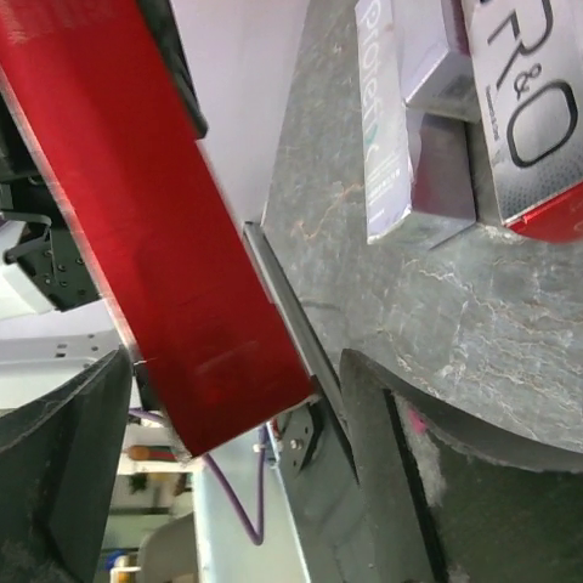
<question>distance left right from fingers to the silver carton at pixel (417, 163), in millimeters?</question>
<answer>88 millimeters right.</answer>
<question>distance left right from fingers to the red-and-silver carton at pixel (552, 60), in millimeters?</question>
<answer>101 millimeters right.</answer>
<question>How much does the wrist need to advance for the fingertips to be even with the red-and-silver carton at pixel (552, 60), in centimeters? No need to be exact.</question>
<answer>The red-and-silver carton at pixel (552, 60) is 7 centimeters ahead.</answer>
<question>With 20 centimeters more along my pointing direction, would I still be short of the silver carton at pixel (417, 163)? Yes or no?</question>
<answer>No.</answer>
